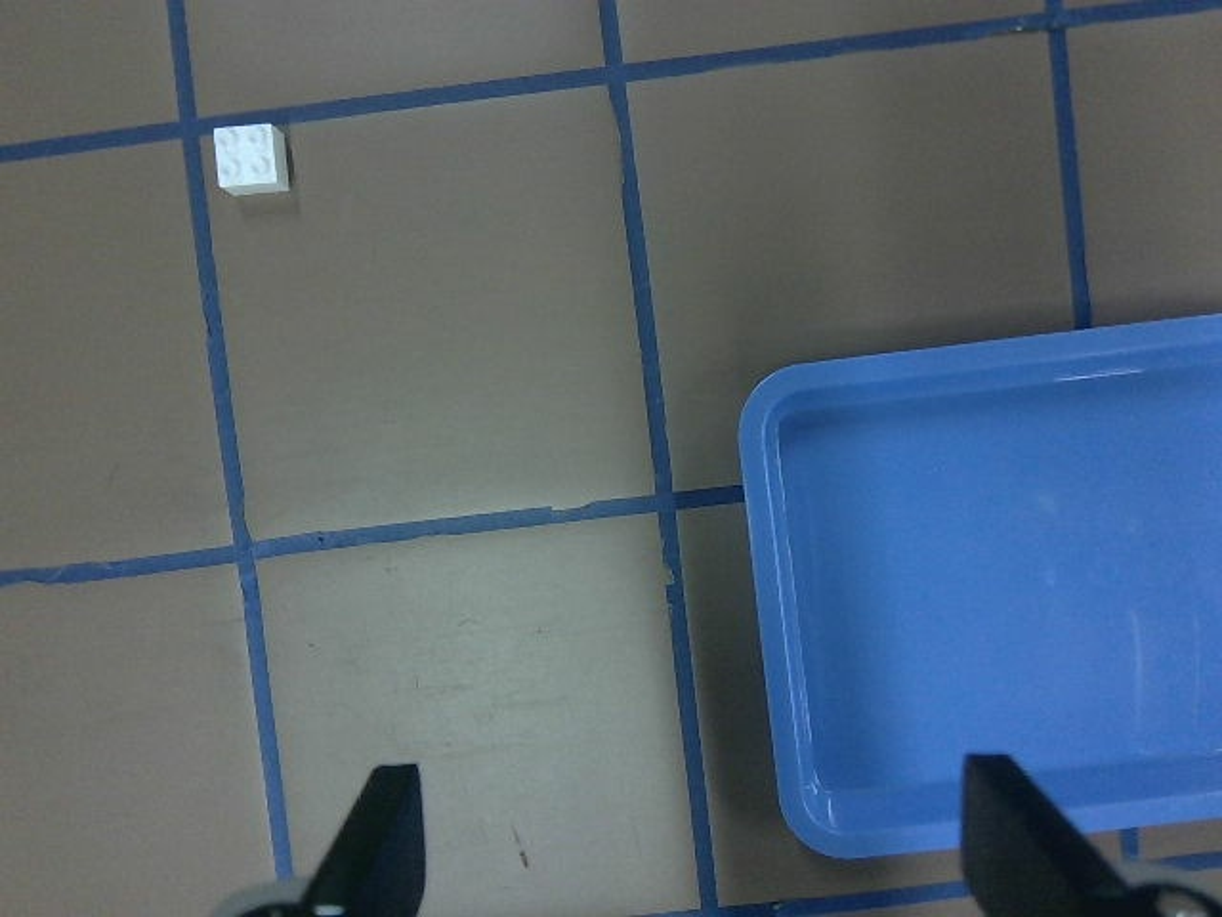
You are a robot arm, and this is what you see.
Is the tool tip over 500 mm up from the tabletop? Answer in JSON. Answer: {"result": false}
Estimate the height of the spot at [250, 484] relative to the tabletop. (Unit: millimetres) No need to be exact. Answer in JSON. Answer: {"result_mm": 0}
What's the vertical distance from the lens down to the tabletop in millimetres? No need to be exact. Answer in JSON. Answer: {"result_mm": 500}
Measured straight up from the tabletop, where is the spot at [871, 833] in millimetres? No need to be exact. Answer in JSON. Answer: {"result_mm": 28}
